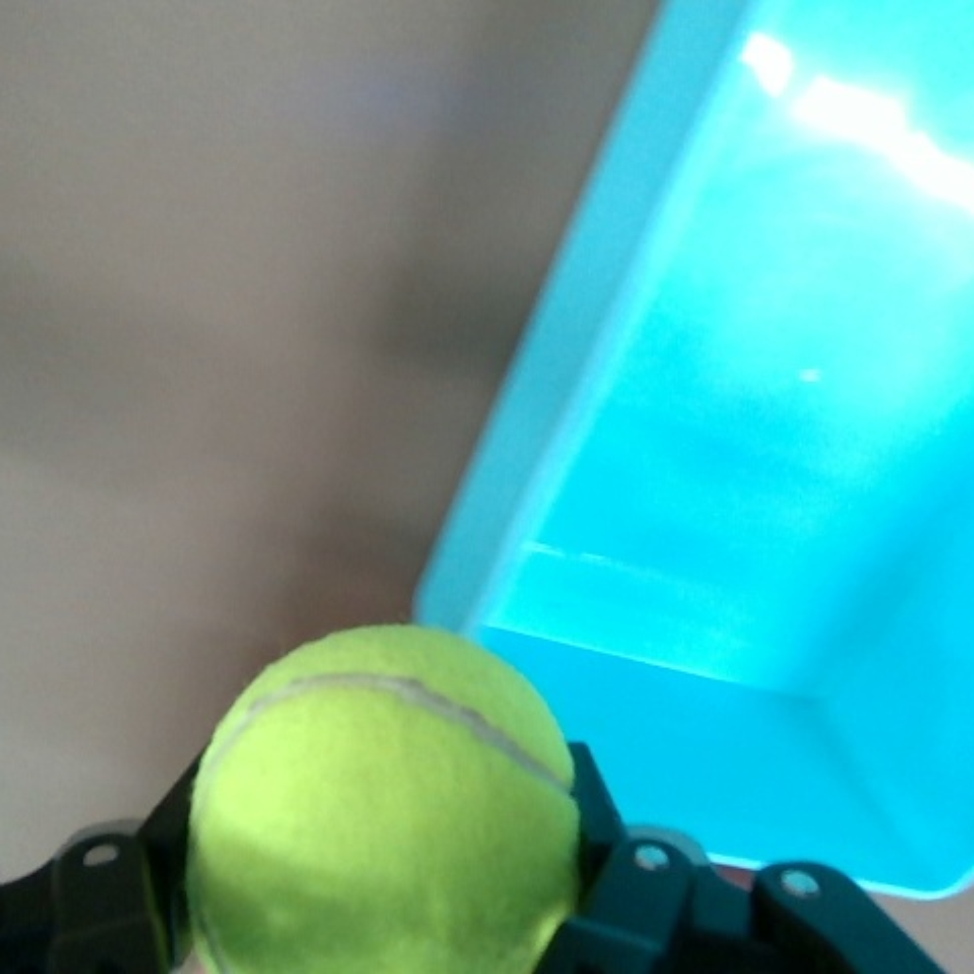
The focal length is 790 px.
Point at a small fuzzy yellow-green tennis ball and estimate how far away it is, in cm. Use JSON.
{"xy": [384, 812], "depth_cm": 11.1}
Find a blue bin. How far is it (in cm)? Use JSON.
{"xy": [903, 599], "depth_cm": 34.5}
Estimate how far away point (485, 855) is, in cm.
11.2
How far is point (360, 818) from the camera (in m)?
0.110
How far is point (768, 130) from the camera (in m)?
0.201
